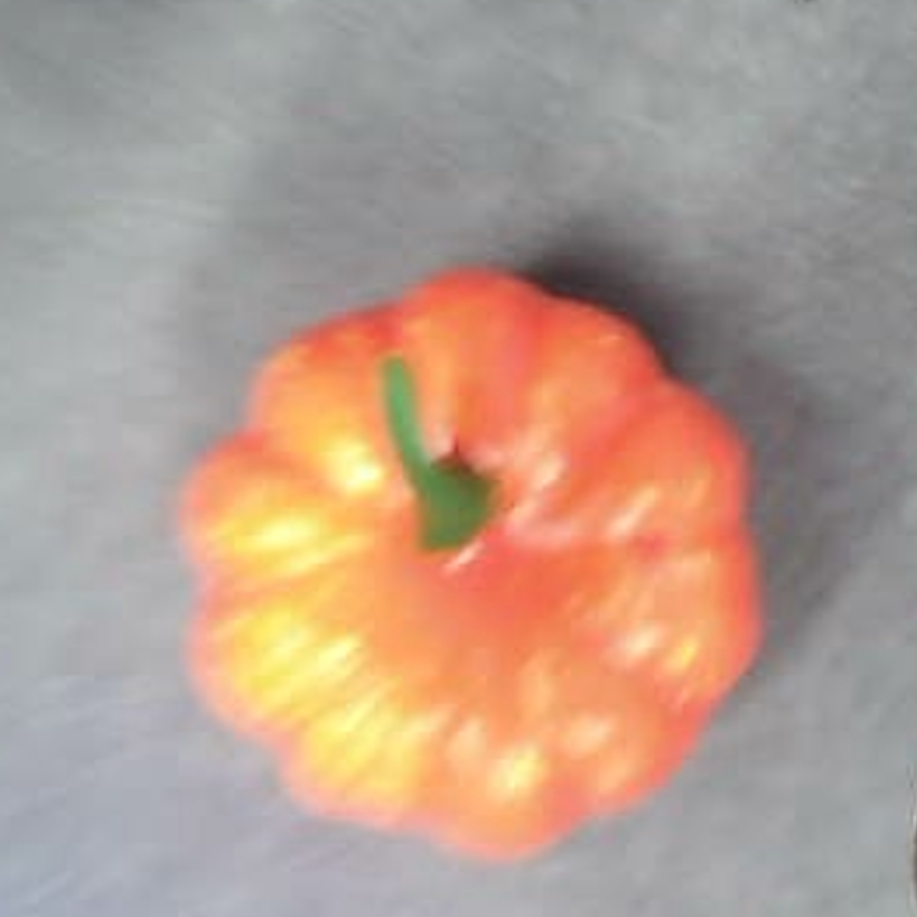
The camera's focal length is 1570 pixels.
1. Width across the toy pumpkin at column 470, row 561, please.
Around 8.1 centimetres
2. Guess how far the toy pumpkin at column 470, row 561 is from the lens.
Around 21.7 centimetres
